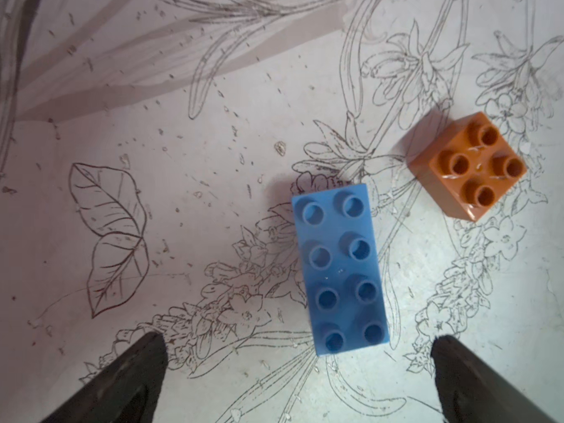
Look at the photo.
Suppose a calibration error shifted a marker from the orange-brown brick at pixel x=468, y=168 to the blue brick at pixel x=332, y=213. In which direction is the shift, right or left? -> left
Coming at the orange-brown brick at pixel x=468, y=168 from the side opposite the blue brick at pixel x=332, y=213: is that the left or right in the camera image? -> right
